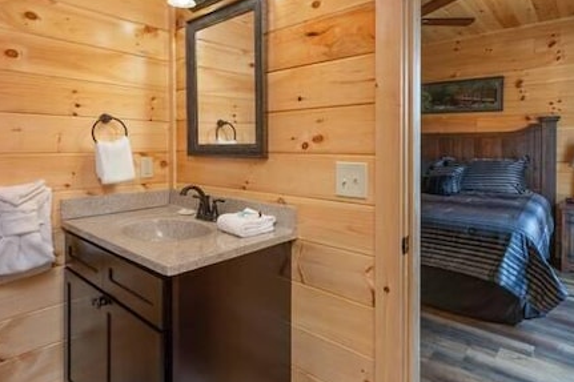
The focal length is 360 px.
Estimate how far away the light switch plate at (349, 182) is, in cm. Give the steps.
Edges: (352, 161), (352, 198)
Actual size ≈ 12.3 cm
Size in the image = 198 - 161 = 37 px
Depth = focal length * actual size / size in the image = 360 * 12.3 / 37 = 119.7 cm
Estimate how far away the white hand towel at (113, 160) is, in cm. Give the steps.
Edges: (115, 139), (115, 184)
Actual size ≈ 21.0 cm
Size in the image = 184 - 139 = 45 px
Depth = focal length * actual size / size in the image = 360 * 21.0 / 45 = 168.0 cm
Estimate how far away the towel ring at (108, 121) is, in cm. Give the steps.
Edges: (90, 130), (128, 130)
Actual size ≈ 18.3 cm
Size in the image = 128 - 90 = 38 px
Depth = focal length * actual size / size in the image = 360 * 18.3 / 38 = 173.4 cm
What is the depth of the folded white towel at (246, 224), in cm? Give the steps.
Edges: (219, 229), (274, 216)
Actual size ≈ 21.1 cm
Size in the image = sqrt((274 - 219)^2 + (229 - 216)^2) = 57 px
Depth = focal length * actual size / size in the image = 360 * 21.1 / 57 = 133.3 cm
